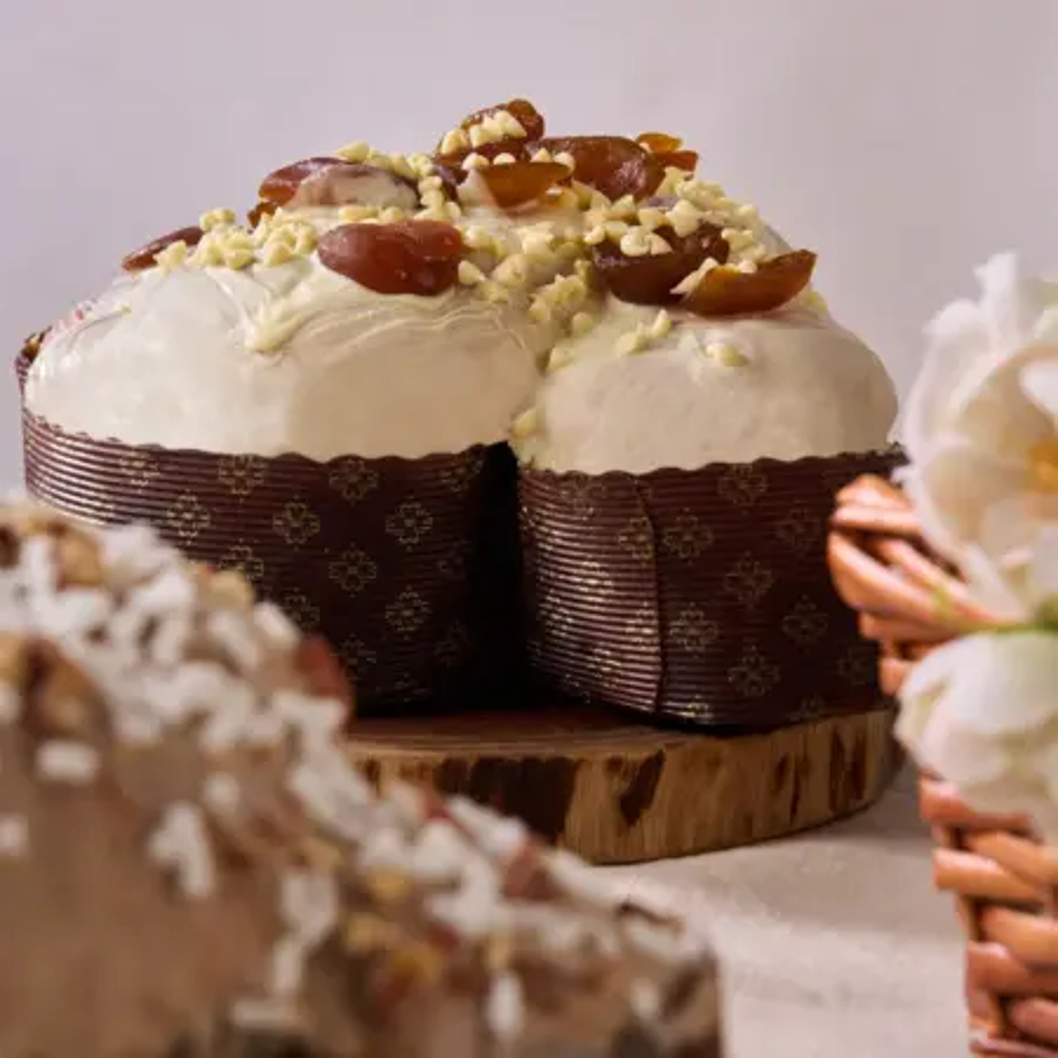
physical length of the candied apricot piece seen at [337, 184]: 0.047 m.
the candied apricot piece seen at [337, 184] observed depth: 0.932 m.
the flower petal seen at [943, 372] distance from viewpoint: 0.624 m.
